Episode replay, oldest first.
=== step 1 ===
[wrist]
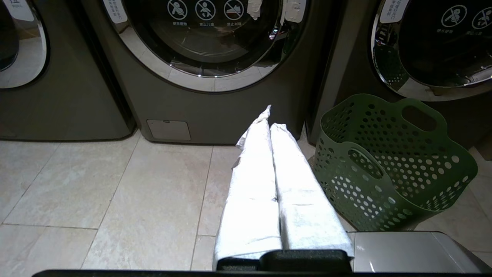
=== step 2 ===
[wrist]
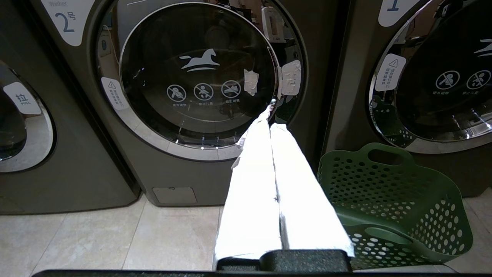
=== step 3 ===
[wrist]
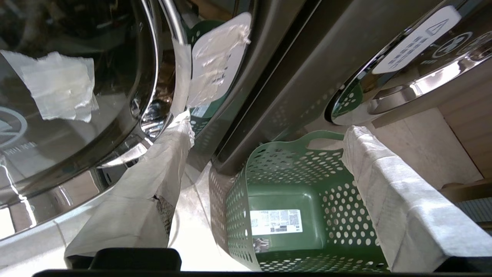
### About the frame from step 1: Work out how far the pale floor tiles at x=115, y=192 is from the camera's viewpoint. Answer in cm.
About 95.0 cm

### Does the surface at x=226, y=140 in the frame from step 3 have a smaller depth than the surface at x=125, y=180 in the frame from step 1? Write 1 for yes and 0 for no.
1

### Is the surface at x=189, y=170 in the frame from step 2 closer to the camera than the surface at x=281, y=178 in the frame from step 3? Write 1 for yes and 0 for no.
0

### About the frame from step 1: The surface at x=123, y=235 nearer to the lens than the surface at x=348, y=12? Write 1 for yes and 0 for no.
0

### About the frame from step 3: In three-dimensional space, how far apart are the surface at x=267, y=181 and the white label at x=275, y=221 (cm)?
About 13.5 cm

